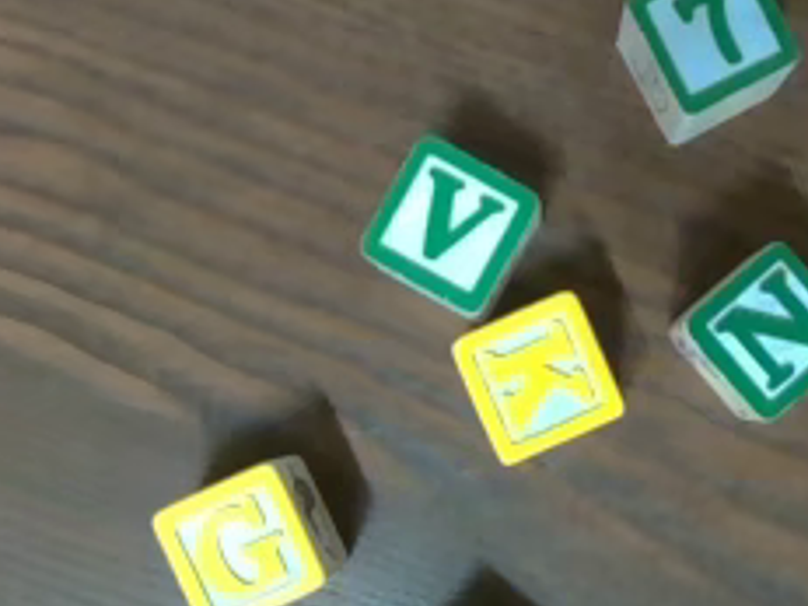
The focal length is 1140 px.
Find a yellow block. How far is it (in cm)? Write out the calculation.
Position in the image: (533, 362)
Edges: (510, 318), (566, 442)
Size in the image = √((566 − 510)² + (442 − 318)²) = 136 px
Real size ≈ 3.0 cm
Depth = focal length × real size / size in the image = 1140 × 3.0 / 136 = 25.1 cm
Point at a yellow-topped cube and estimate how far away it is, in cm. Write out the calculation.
Position in the image: (253, 541)
Edges: (221, 480), (279, 604)
Size in the image = √((279 − 221)² + (604 − 480)²) = 137 px
Real size ≈ 3.0 cm
Depth = focal length × real size / size in the image = 1140 × 3.0 / 137 = 25.0 cm
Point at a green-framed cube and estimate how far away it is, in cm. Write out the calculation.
Position in the image: (463, 211)
Edges: (388, 191), (513, 262)
Size in the image = √((513 − 388)² + (262 − 191)²) = 144 px
Real size ≈ 3.1 cm
Depth = focal length × real size / size in the image = 1140 × 3.1 / 144 = 24.5 cm
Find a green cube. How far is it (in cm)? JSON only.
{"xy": [711, 50], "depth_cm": 24.9}
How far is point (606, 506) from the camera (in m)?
0.282
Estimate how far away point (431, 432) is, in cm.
28.0
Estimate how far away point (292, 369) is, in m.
0.278
